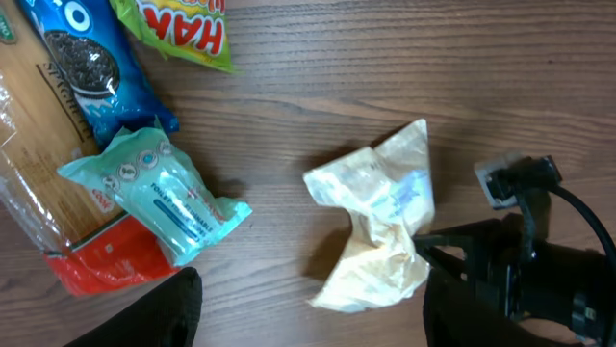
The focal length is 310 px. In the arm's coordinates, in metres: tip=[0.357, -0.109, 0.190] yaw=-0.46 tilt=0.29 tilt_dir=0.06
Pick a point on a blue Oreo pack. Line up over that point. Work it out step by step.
Blue Oreo pack: pixel (75, 24)
Going straight down, the gripper lands at: (252, 144)
Error right in the picture ≈ -0.107 m
Error up in the picture ≈ 0.088 m
Picture right, in the arm's axes = (cos(yaw), sin(yaw)) = (cos(-0.46), sin(-0.46)) = (0.896, -0.444)
Picture up, in the arm's axes = (-sin(yaw), cos(yaw)) = (0.444, 0.896)
Move = error right × picture right + error up × picture up = -0.107 × (0.896, -0.444) + 0.088 × (0.444, 0.896) = (-0.057, 0.126) m
New position = tip + move = (0.357, -0.109) + (-0.057, 0.126) = (0.300, 0.017) m
Distance to move = √((-0.057)² + 0.126²) = 0.138 m
Already lined up (within 0.02 m)? 0.138 ≥ 0.02, so no
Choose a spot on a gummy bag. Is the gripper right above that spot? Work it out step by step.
Gummy bag: pixel (178, 25)
Going straight down, the gripper lands at: (252, 144)
Error right in the picture ≈ -0.047 m
Error up in the picture ≈ 0.090 m
Picture right, in the arm's axes = (cos(yaw), sin(yaw)) = (cos(-0.46), sin(-0.46)) = (0.896, -0.444)
Picture up, in the arm's axes = (-sin(yaw), cos(yaw)) = (0.444, 0.896)
Move = error right × picture right + error up × picture up = -0.047 × (0.896, -0.444) + 0.090 × (0.444, 0.896) = (-0.002, 0.102) m
New position = tip + move = (0.357, -0.109) + (-0.002, 0.102) = (0.355, -0.007) m
Distance to move = √((-0.002)² + 0.102²) = 0.102 m
Lined up (within 0.02 m)? 0.102 ≥ 0.02, so no
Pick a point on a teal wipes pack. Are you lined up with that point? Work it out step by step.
Teal wipes pack: pixel (144, 172)
Going straight down, the gripper lands at: (252, 144)
Error right in the picture ≈ -0.079 m
Error up in the picture ≈ -0.006 m
Picture right, in the arm's axes = (cos(yaw), sin(yaw)) = (cos(-0.46), sin(-0.46)) = (0.896, -0.444)
Picture up, in the arm's axes = (-sin(yaw), cos(yaw)) = (0.444, 0.896)
Move = error right × picture right + error up × picture up = -0.079 × (0.896, -0.444) + (-0.006) × (0.444, 0.896) = (-0.073, 0.030) m
New position = tip + move = (0.357, -0.109) + (-0.073, 0.030) = (0.284, -0.079) m
Distance to move = √((-0.073)² + 0.030²) = 0.079 m
Lined up (within 0.02 m)? 0.079 ≥ 0.02, so no
